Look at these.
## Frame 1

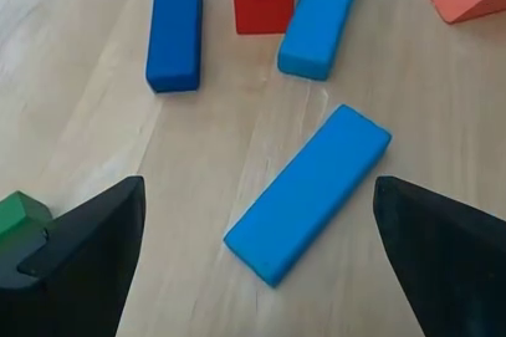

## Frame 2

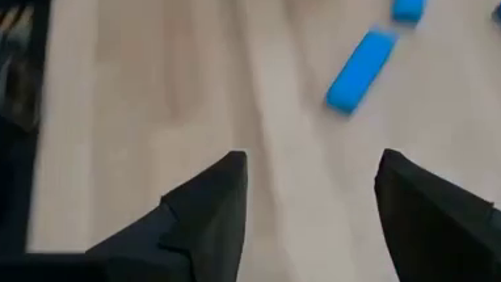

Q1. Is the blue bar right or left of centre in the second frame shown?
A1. Right.

